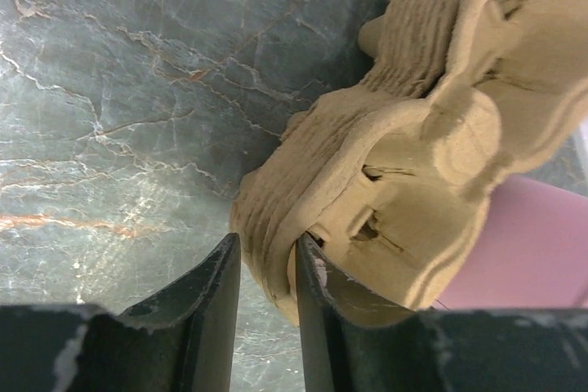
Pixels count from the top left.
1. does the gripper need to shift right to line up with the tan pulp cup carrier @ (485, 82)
yes
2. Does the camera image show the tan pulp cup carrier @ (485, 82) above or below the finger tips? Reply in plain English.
In the camera image, the tan pulp cup carrier @ (485, 82) is above the finger tips.
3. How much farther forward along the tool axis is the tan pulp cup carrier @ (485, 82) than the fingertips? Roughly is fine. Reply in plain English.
Looks like 3in.
